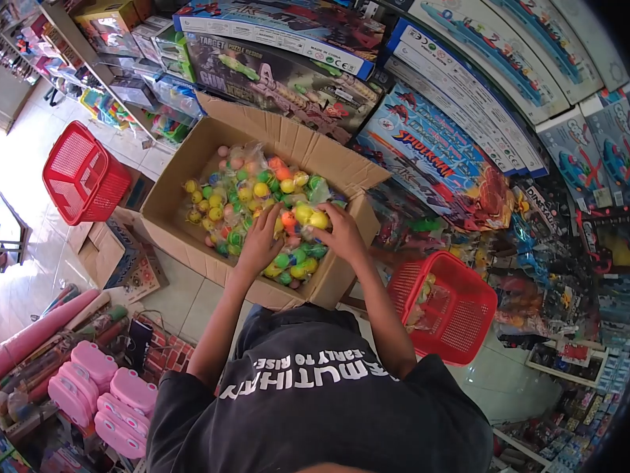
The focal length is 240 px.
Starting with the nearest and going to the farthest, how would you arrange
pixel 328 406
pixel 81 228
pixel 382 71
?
1. pixel 328 406
2. pixel 382 71
3. pixel 81 228

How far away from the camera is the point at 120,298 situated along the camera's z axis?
1.18 m

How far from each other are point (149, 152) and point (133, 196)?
713 millimetres

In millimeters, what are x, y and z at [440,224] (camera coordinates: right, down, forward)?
(491, -47, 858)

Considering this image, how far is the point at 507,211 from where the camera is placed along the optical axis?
448 mm

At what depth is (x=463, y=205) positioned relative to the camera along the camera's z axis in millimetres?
507

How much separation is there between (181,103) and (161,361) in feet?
4.72

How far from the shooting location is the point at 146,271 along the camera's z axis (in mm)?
1118

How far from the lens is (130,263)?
3.280 feet

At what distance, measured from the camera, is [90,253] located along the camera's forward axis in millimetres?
851

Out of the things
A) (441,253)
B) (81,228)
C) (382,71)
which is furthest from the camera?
(81,228)

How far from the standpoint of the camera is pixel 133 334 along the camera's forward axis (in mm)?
1104

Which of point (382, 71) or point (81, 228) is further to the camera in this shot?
point (81, 228)

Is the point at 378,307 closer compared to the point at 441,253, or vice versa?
the point at 378,307

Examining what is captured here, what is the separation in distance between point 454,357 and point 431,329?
0.530ft

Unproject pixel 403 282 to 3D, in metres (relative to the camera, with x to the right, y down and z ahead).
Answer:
(0.293, 0.151, 0.756)

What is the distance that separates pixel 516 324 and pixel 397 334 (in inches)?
54.38

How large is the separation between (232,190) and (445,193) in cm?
57.0

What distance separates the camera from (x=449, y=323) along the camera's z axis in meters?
0.81

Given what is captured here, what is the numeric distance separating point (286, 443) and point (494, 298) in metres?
0.81

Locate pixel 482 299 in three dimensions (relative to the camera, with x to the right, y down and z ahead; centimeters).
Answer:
(60.8, 22.3, 69.9)

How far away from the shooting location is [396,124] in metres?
0.41

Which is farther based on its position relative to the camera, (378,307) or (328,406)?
(378,307)
